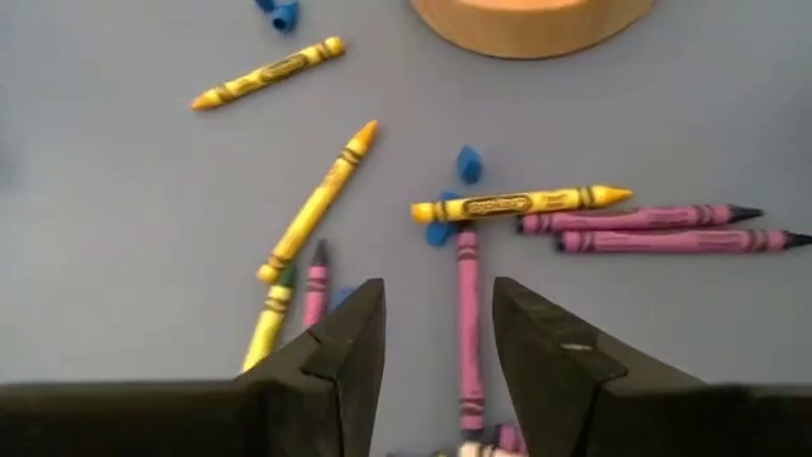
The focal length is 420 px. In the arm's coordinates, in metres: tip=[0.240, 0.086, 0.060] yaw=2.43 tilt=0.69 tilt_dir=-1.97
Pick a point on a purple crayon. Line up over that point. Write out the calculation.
Purple crayon: pixel (468, 319)
Spot straight below the gripper: (470, 319)
Offset right in the picture ~ -0.001 m
Offset up in the picture ~ -0.001 m
Picture right, in the arm's axes = (cos(yaw), sin(yaw)) = (cos(2.43), sin(2.43)) = (-0.757, 0.653)
Picture up, in the arm's axes = (-sin(yaw), cos(yaw)) = (-0.653, -0.757)
Move = offset right * picture right + offset up * picture up = -0.001 * (-0.757, 0.653) + (-0.001) * (-0.653, -0.757) = (0.001, 0.000) m
New position = tip + move = (0.240, 0.086) + (0.001, 0.000) = (0.241, 0.086) m
Distance to move = sqrt(0.001**2 + 0.000**2) = 0.001 m
Lined up before the move (within 0.02 m)? 0.001 < 0.02, so yes
